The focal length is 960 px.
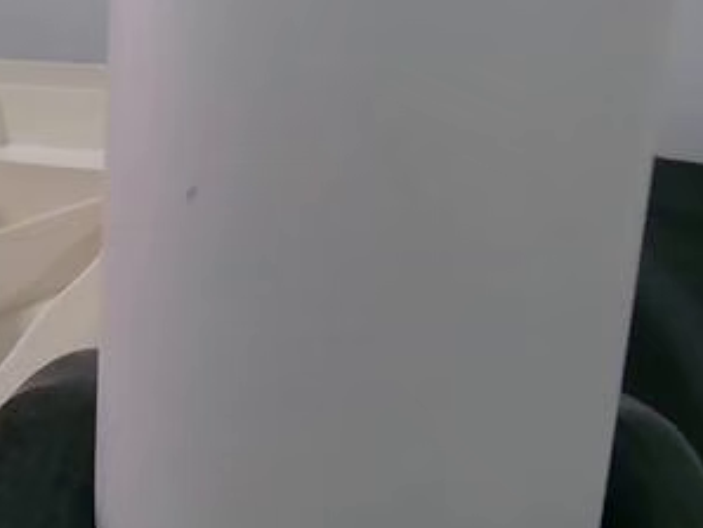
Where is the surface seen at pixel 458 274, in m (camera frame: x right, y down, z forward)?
(0.006, 0.001, 0.056)

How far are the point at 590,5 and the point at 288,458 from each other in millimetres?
32

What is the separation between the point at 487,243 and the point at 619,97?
1.3cm

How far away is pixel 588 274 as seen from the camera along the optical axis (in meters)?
0.061

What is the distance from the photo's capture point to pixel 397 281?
0.181 ft

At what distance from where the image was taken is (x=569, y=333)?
60mm

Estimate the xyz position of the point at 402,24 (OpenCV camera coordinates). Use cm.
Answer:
(0.3, -1.3, 5.5)

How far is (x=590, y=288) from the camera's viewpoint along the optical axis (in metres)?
0.061

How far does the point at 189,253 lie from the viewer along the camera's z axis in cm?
5.7

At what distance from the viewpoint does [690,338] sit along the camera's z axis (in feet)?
1.222

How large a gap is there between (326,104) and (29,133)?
1.355 ft

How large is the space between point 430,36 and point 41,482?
3.7 centimetres

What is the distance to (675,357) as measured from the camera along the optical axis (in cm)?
35.7

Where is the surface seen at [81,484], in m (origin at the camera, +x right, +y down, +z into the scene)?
(-0.018, 0.015, 0.062)

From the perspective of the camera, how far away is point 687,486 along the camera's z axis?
68 millimetres

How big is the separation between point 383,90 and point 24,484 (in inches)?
1.33

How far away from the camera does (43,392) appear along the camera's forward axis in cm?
7.1

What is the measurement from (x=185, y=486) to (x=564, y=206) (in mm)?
28
